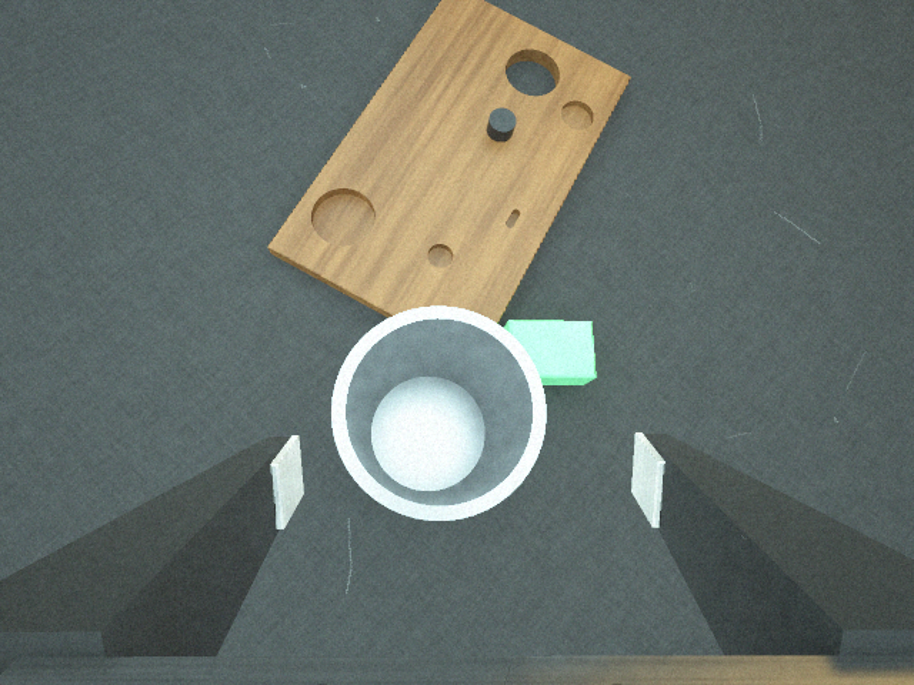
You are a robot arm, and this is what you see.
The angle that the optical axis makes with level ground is 74°.
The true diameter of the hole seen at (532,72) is 3 cm.
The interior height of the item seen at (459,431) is 8 cm.
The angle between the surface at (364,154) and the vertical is 90°.
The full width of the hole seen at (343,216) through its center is 3 cm.
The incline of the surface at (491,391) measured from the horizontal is 86°.
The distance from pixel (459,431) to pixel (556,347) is 6 cm.
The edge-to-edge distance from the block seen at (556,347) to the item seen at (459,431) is 1 cm.
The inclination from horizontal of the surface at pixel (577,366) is 0°.
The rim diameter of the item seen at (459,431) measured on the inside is 6 cm.
